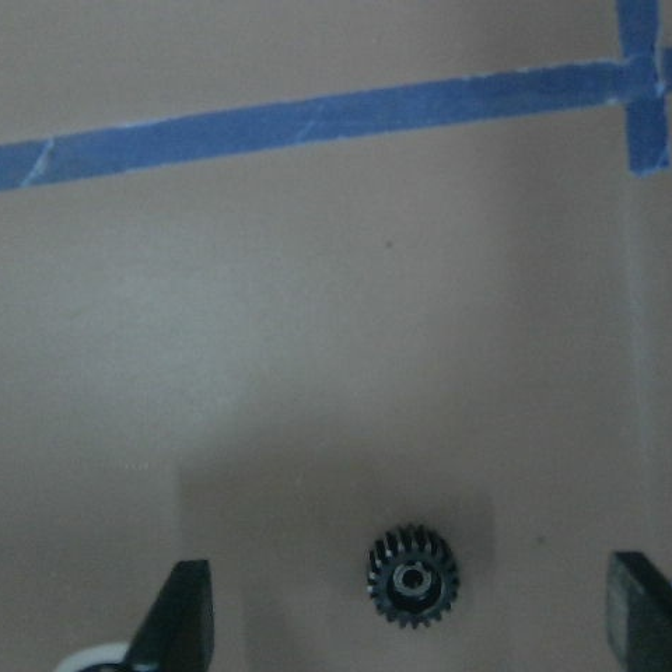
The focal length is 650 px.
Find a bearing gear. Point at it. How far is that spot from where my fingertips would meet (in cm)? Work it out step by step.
Where the fingertips would meet: pixel (404, 571), depth ≈ 16.0 cm
Bearing gear: pixel (413, 574), depth ≈ 15.7 cm
Ahead = object depth - fingertip depth = 15.7 - 16.0 = -0.3 cm
Right of the fingertips ≈ 0.2 cm
Down from the fingertips ≈ 0.0 cm
Distance = √(ahead² + right² + down²) = √((-0.3)² + 0.2² + 0.0²) = 0.4 cm
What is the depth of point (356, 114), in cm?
14.8
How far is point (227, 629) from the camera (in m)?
0.163
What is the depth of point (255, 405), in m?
0.156
